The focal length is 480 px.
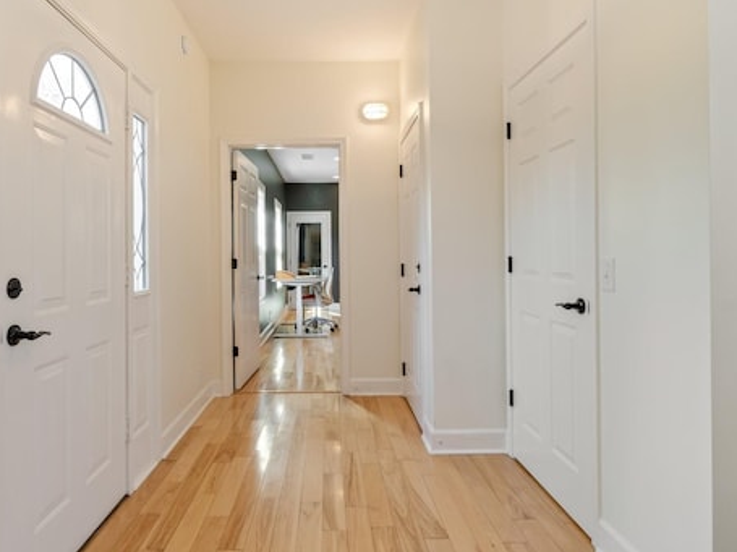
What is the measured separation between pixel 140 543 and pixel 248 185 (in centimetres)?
315

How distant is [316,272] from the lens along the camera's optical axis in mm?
9502

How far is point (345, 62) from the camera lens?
3862mm

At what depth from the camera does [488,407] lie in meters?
2.89

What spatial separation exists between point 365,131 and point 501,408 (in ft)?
7.61

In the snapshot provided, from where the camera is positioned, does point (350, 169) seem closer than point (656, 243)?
No

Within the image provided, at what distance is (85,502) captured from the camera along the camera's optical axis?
1862mm

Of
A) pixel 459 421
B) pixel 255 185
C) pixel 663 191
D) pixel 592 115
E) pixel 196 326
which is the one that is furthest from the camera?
pixel 255 185

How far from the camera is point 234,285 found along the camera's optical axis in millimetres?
3960

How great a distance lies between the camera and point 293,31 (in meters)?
3.35

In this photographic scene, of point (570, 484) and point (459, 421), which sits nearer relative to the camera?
point (570, 484)

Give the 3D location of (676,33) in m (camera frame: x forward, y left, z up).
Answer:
(1.46, -0.90, 0.72)

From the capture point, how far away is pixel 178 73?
9.97ft

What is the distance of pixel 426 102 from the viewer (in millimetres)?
2868

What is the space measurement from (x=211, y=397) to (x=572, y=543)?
270 centimetres

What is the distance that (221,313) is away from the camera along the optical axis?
3.90m

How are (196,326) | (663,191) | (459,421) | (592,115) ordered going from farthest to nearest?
(196,326) → (459,421) → (592,115) → (663,191)

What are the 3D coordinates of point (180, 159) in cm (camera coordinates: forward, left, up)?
(308, 126, 78)

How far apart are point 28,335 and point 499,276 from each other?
2313mm

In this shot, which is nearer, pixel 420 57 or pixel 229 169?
pixel 420 57

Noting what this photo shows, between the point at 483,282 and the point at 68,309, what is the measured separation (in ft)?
6.92

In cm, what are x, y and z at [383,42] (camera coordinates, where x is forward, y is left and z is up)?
(357, -10, 177)

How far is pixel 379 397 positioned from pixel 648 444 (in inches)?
95.9
